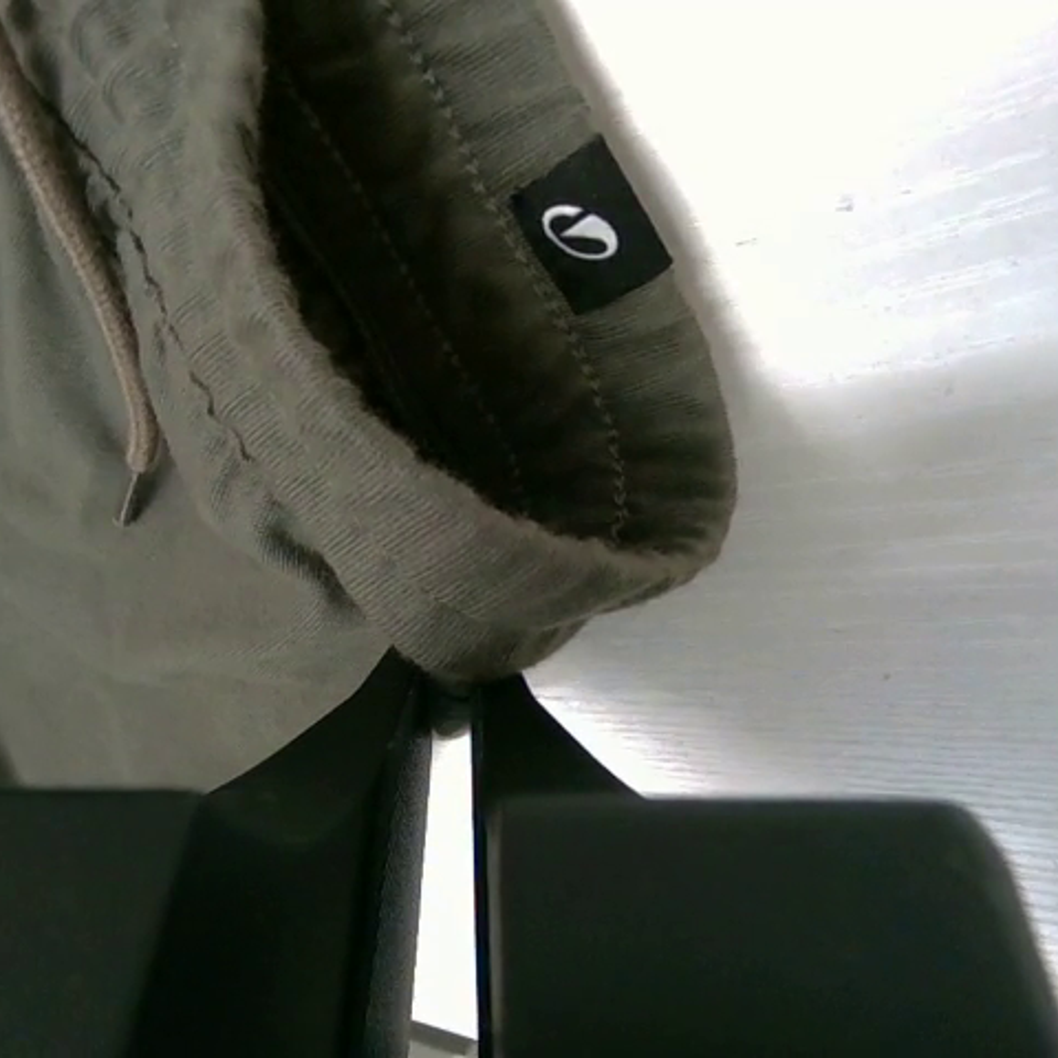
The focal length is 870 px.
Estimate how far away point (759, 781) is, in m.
0.159
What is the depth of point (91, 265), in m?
0.151
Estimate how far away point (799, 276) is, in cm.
10.6
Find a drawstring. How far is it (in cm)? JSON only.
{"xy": [14, 104], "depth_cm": 14.0}
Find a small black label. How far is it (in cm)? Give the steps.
Position in the image: (587, 225)
Opposite edges: (553, 167), (625, 292)
Span in pixels = sqrt((625 - 553)^2 + (292 - 167)^2) = 144 px
Actual span ≈ 1.9 cm
Distance = focal length * actual span / span in pixels = 870 * 1.9 / 144 = 11.5 cm
